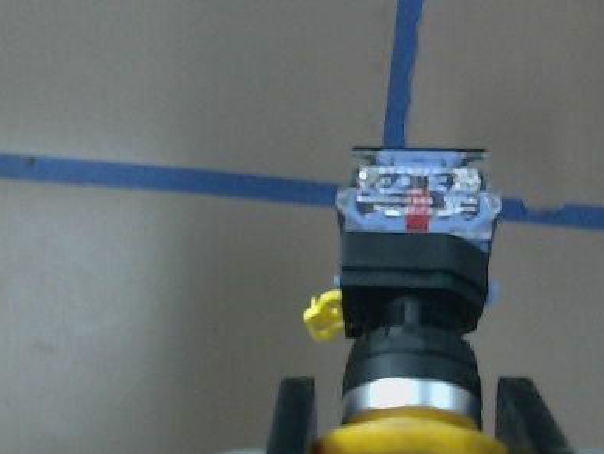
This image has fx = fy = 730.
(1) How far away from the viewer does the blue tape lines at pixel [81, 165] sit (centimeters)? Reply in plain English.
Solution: The blue tape lines at pixel [81, 165] is at a depth of 29 centimeters.
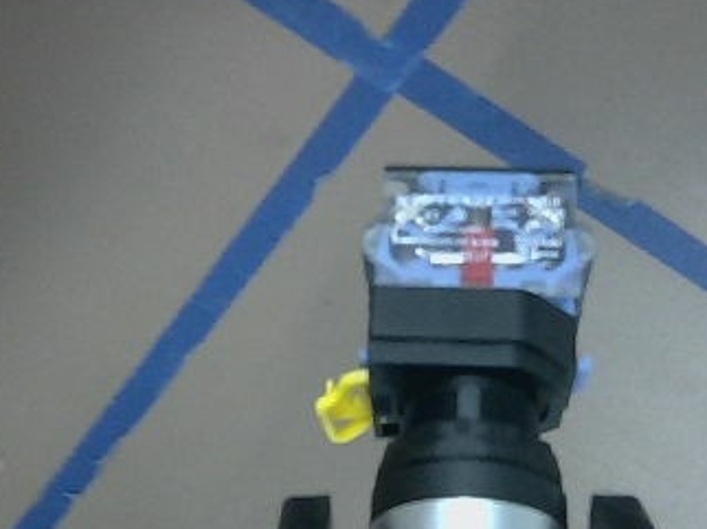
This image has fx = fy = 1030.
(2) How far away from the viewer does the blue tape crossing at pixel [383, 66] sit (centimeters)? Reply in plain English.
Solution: The blue tape crossing at pixel [383, 66] is at a depth of 22 centimeters.
